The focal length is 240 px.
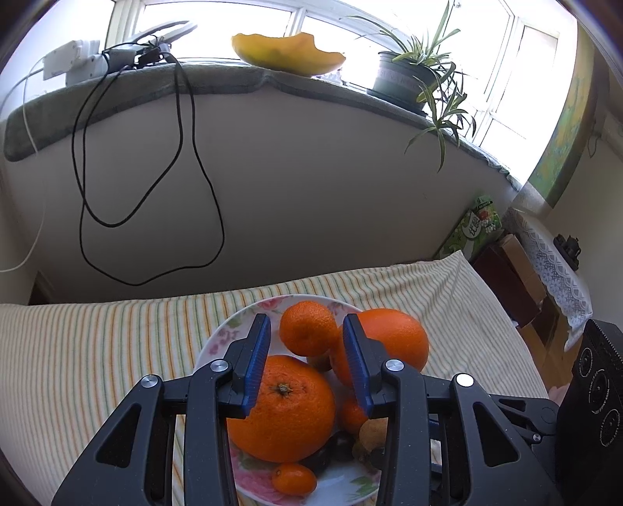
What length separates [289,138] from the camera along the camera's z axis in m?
0.320

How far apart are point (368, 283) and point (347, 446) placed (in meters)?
0.190

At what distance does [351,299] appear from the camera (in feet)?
0.852

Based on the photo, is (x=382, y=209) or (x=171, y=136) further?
(x=382, y=209)

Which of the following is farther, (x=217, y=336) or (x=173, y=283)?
(x=173, y=283)

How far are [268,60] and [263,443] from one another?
1.309 feet

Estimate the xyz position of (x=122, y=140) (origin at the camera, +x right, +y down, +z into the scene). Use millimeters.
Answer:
(-237, -151, 210)

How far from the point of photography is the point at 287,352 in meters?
0.188

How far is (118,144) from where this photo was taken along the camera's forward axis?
0.210 metres

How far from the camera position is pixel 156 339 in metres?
0.169

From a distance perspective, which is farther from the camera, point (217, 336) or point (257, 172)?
point (257, 172)

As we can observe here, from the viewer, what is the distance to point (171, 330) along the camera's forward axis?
0.590ft

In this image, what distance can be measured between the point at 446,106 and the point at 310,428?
411 mm

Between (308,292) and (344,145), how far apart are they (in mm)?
255

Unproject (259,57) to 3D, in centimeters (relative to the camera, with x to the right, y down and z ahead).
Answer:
(-6.6, -28.1, 24.2)

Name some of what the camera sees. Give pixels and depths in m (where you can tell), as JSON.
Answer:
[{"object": "mandarin", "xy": [307, 329], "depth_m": 0.126}, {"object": "lace-covered cabinet", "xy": [545, 265]}, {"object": "kumquat", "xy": [293, 478]}, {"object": "yellow bowl", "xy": [288, 55], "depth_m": 0.227}, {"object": "power strip", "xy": [74, 63]}, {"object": "potted plant", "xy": [409, 77], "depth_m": 0.325}]

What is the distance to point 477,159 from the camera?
1.648ft

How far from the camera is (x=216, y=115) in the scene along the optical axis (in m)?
0.252
